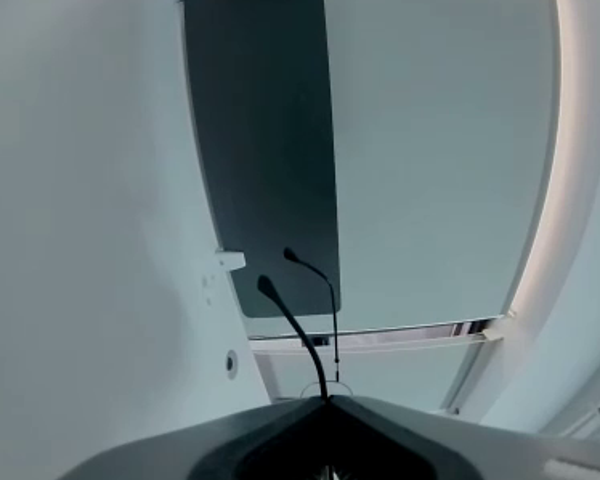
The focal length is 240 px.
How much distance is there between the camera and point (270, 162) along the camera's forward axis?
43.9 centimetres

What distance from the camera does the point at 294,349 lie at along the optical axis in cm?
96.0

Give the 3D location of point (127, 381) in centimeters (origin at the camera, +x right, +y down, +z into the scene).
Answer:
(-21.4, 15.8, 23.1)

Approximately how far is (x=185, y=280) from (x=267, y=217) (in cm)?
18.8

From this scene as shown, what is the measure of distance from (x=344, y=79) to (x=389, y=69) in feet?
0.34

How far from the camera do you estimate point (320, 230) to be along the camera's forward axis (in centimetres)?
47.2

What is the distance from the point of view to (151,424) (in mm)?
243

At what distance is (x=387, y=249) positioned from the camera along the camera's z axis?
2.120ft

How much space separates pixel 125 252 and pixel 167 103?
0.822ft

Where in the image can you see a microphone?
[299,333]

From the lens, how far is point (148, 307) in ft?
0.97

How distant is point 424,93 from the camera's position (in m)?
0.49

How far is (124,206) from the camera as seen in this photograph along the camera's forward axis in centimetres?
27.6

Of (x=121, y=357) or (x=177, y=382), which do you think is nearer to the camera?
(x=121, y=357)

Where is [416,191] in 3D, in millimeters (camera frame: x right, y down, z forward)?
(292, -131, 579)

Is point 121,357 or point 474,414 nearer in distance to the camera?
point 121,357

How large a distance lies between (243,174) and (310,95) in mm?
180

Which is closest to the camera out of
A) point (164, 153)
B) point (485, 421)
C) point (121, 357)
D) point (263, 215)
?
point (121, 357)
